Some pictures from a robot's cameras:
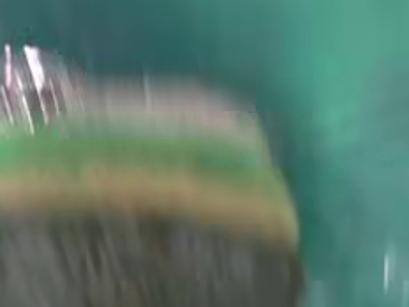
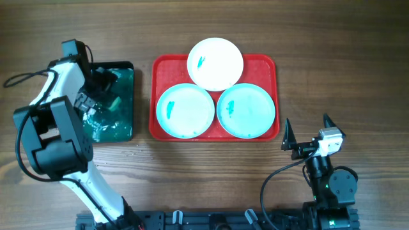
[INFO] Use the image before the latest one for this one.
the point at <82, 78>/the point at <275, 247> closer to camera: point at <82, 78>
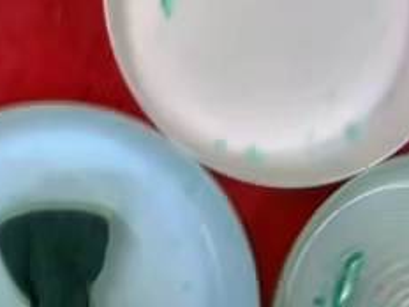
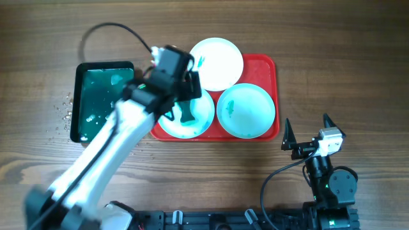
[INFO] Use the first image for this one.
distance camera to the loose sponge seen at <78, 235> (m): 0.092
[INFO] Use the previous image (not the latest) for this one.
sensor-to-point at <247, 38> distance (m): 0.304
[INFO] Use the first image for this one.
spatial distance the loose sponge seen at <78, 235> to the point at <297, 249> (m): 0.038
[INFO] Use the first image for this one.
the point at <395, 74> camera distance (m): 0.098
